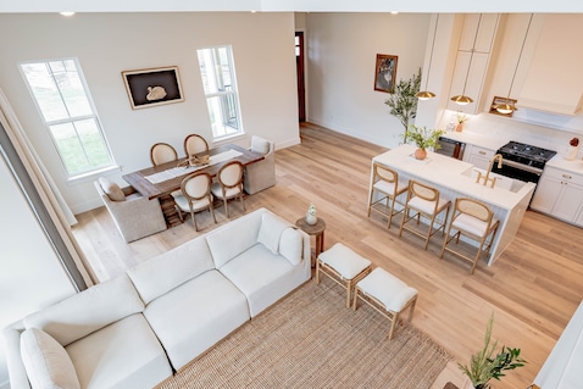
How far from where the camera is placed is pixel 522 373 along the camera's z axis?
264 centimetres

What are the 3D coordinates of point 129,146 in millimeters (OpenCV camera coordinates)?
(-2567, -749, 5519)

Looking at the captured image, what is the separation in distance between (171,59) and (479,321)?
569 centimetres

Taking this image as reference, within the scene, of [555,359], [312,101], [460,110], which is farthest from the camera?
[312,101]

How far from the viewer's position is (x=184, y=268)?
10.7 ft

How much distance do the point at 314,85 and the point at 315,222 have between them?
232 inches

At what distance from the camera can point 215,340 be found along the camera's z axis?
10.1 feet

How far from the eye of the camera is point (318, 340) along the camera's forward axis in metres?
3.07

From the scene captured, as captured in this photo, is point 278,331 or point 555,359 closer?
point 555,359

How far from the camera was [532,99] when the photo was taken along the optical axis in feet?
14.7

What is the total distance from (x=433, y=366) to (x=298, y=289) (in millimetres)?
1581

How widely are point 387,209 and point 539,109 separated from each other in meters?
2.60

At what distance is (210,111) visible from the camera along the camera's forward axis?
6.26m

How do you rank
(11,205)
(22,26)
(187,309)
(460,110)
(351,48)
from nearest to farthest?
(11,205), (187,309), (22,26), (460,110), (351,48)

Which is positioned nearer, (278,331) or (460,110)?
(278,331)

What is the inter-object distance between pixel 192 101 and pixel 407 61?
425cm

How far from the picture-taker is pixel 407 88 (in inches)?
249

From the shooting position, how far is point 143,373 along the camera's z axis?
8.70ft

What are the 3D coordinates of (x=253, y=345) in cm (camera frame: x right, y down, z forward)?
(-36, 146, 309)

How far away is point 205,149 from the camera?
6.08 m

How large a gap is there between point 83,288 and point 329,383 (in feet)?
7.96

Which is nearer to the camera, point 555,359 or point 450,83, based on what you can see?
point 555,359

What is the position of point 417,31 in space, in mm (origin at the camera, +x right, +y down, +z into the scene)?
(2442, -3122, 6132)
